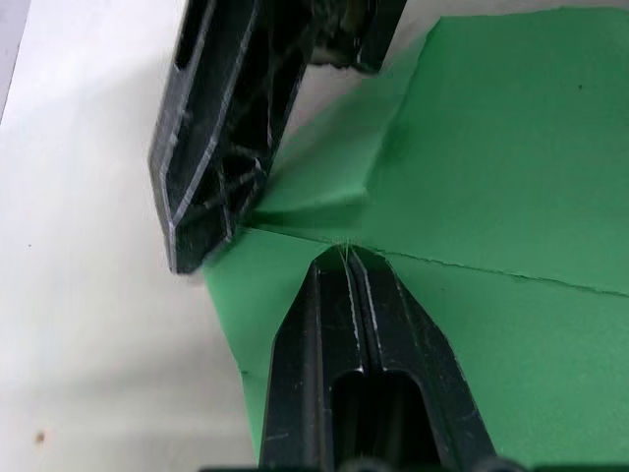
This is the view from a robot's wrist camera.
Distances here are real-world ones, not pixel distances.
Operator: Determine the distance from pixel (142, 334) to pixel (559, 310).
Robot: I get 120 millimetres.
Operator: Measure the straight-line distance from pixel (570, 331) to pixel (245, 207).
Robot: I get 79 millimetres.
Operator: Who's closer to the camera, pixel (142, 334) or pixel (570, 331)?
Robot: That's pixel (570, 331).
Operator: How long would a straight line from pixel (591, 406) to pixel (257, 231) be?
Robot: Somewhere around 89 millimetres.
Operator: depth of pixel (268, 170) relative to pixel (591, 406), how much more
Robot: by 23 millimetres
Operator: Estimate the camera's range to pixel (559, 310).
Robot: It's 82 millimetres away.
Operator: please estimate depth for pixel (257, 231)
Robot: It's about 116 millimetres away.
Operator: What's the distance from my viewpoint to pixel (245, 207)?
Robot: Close to 101 millimetres.
